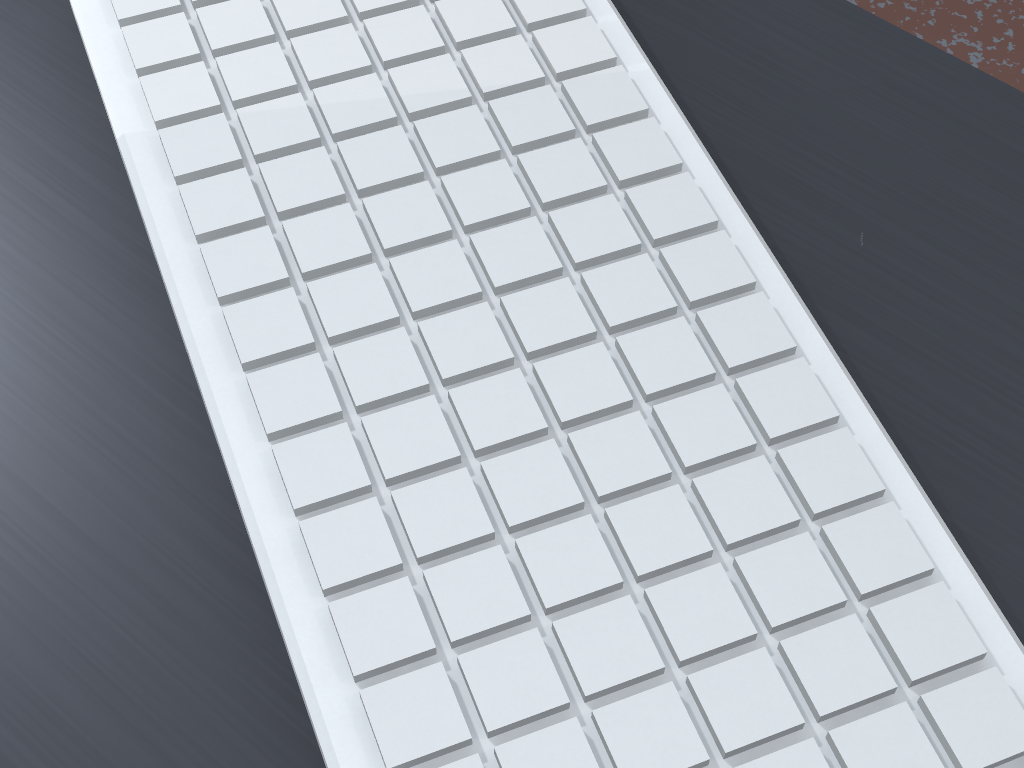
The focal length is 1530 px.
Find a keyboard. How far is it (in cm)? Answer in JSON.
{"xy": [533, 403], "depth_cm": 31.5}
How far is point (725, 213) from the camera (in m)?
0.350
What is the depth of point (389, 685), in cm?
27.9
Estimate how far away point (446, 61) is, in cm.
37.4
